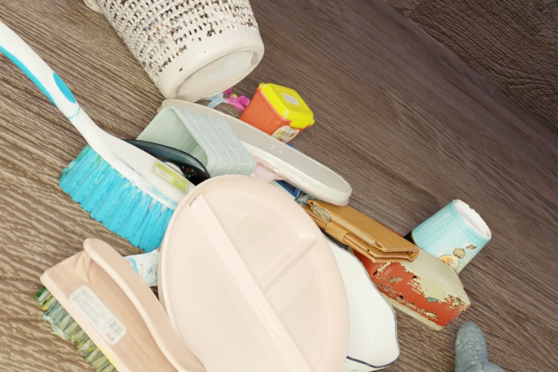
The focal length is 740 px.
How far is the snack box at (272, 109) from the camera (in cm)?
109.9
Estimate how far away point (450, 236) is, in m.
1.074
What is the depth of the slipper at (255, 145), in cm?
95.7
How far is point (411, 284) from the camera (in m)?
0.984
